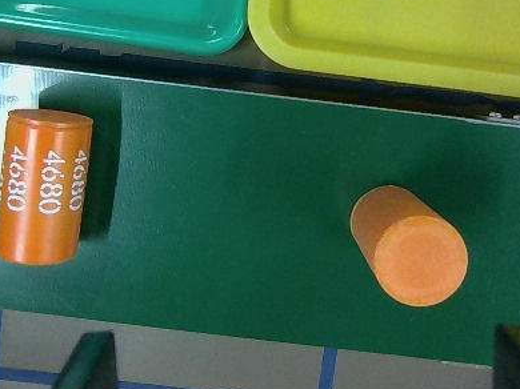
[INFO] fingertips → the toppled orange cylinder near (416,252): 16 cm
